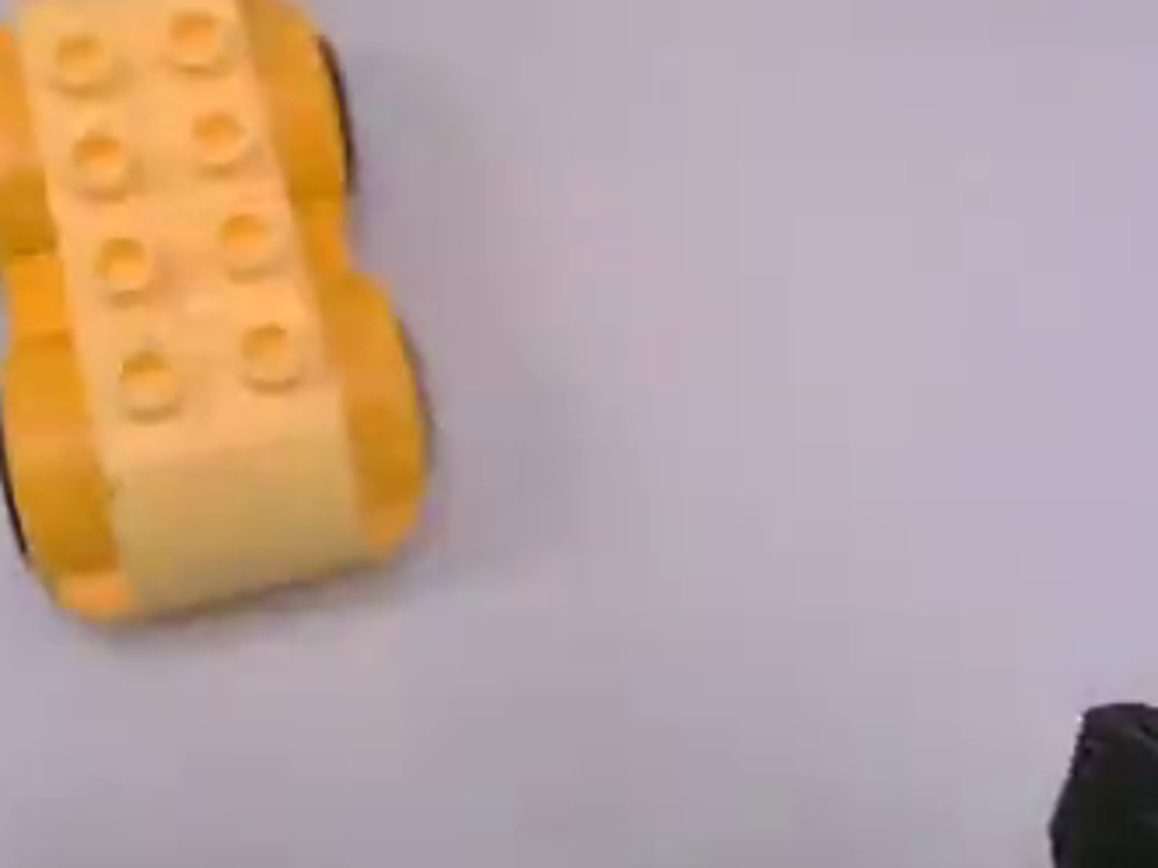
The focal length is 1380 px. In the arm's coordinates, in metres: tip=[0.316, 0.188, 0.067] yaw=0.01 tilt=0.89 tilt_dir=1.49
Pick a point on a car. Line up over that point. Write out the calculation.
Car: pixel (176, 257)
Going straight down, the gripper lands at: (335, 855)
Gap right in the picture ≈ -0.023 m
Gap up in the picture ≈ 0.071 m
Picture right, in the arm's axes = (cos(yaw), sin(yaw)) = (cos(0.01), sin(0.01)) = (1.000, 0.010)
Picture up, in the arm's axes = (-sin(yaw), cos(yaw)) = (-0.010, 1.000)
Move = gap right · picture right + gap up · picture up = -0.023 · (1.000, 0.010) + 0.071 · (-0.010, 1.000) = (-0.024, 0.071) m
Target = tip + move = (0.316, 0.188) + (-0.024, 0.071) = (0.292, 0.259) m
Distance to move = √((-0.024)² + 0.071²) = 0.075 m
Lined up before moving (within 0.02 m)? 0.075 ≥ 0.02, so no
